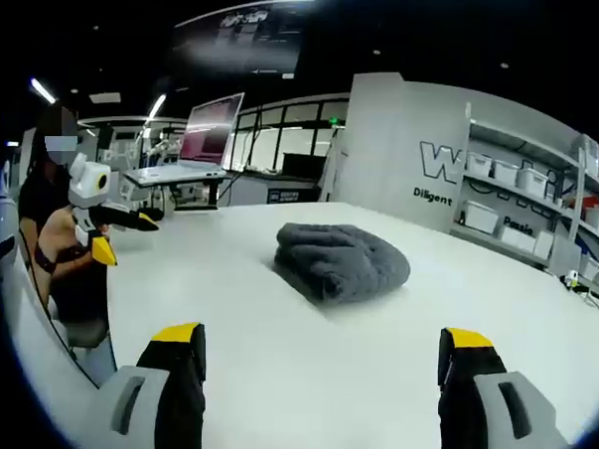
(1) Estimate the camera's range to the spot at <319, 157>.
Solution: 3545 mm
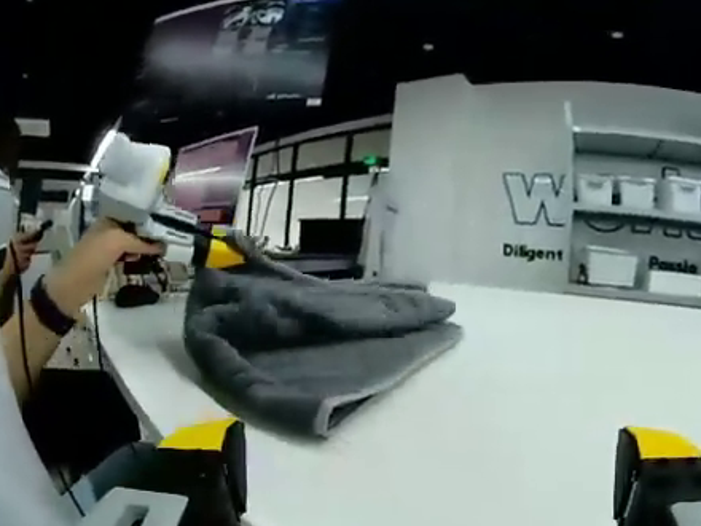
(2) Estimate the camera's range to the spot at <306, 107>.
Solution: 691 mm
